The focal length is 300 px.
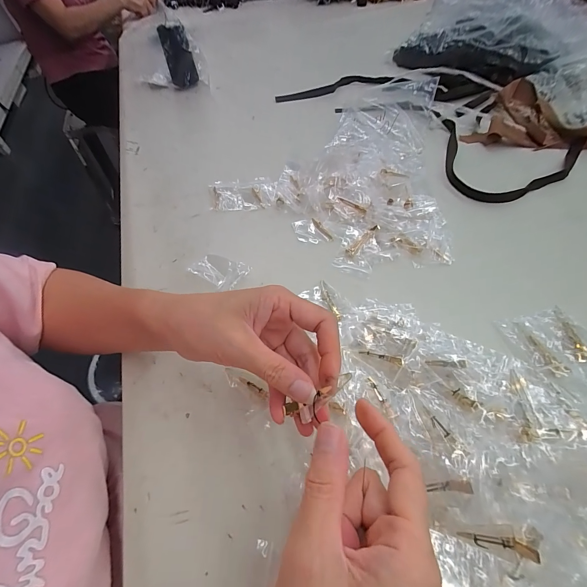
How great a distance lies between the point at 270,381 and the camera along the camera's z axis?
197 millimetres

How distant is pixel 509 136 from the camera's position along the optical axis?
0.505 m

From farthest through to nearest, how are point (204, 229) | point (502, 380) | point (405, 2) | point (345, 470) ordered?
point (405, 2), point (204, 229), point (502, 380), point (345, 470)

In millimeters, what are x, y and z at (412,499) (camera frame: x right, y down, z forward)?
(58, 101, 147)

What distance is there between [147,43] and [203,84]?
1.230 ft

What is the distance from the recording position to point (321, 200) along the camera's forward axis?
421 millimetres

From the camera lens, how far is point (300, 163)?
1.513 ft

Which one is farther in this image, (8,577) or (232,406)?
(232,406)

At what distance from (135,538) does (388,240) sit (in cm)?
37.3

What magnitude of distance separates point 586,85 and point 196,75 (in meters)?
0.786

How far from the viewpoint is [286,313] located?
210 mm

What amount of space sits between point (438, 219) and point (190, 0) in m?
1.389

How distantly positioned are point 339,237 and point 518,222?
252 mm

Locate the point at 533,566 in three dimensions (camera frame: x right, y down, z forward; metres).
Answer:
(0.146, 0.167, 0.183)

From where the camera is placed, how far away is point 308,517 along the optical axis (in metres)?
0.140

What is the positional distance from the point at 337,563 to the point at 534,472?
0.174 meters

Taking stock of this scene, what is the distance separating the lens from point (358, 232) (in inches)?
15.31

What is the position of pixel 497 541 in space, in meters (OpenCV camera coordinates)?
(0.128, 0.155, 0.188)

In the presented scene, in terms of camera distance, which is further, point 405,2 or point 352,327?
point 405,2

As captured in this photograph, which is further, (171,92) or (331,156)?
(171,92)

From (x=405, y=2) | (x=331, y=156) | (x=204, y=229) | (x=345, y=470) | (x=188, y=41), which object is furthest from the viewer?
(x=405, y=2)

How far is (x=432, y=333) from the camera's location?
0.974 ft

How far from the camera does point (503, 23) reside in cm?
62.3
